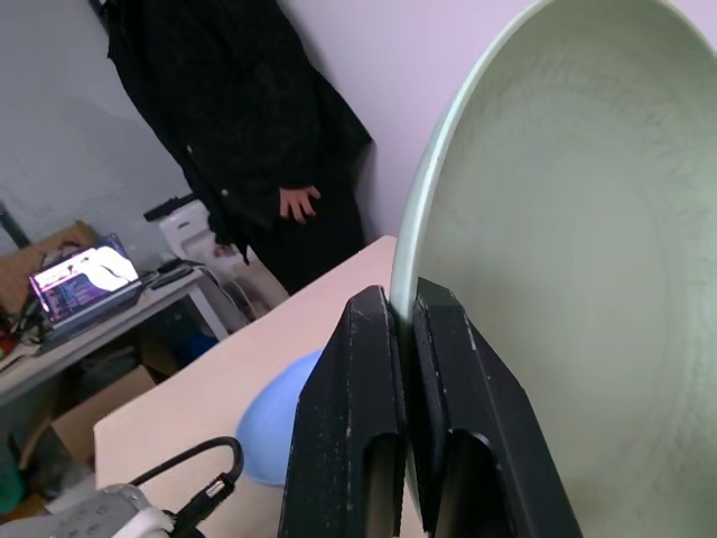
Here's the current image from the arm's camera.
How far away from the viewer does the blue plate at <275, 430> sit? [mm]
455 mm
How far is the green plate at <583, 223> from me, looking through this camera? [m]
0.144 m
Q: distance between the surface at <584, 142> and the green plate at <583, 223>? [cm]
2.6 cm
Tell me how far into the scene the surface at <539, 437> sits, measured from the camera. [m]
0.062 m
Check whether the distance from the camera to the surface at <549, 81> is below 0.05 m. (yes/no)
no
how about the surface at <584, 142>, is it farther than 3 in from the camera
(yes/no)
yes
